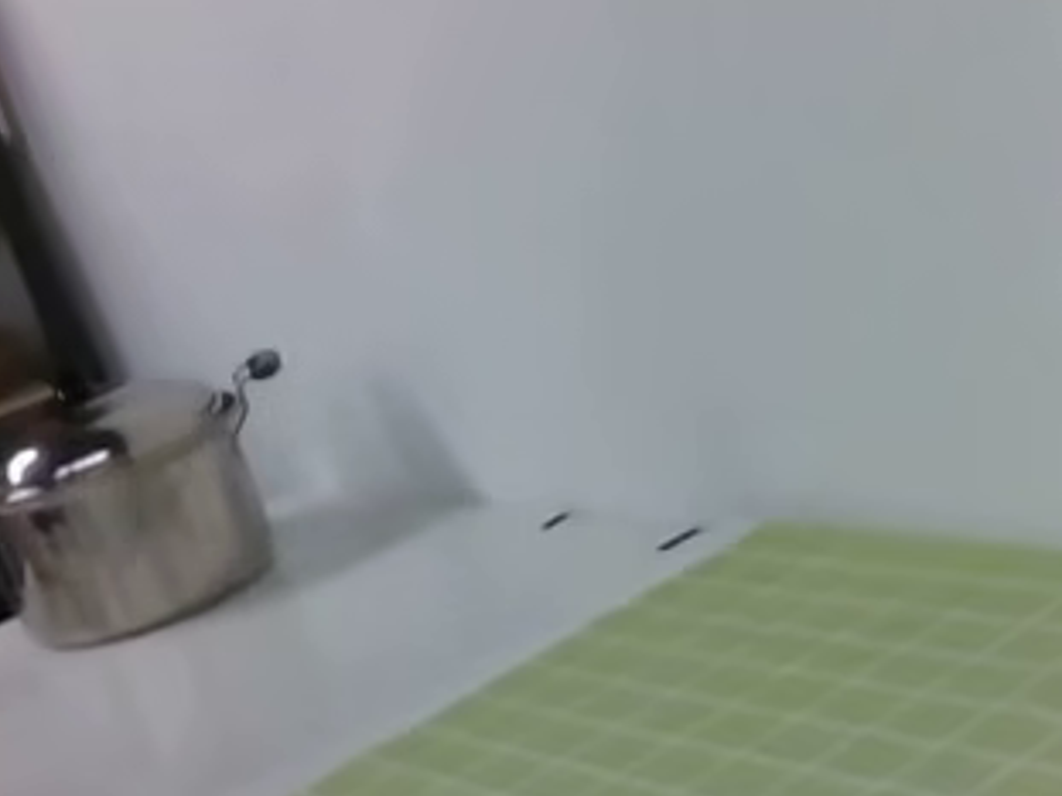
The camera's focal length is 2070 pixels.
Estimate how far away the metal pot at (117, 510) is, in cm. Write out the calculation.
Real span ≈ 17.4 cm
Edge pixels: (93, 396), (164, 621)
Apparent span = √((164 - 93)² + (621 - 396)²) = 236 px
Distance = focal length · real span / apparent span = 2070 · 17.4 / 236 = 152.6 cm
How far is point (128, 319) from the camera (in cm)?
192.2
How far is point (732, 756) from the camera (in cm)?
96.8
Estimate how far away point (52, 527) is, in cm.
146.3
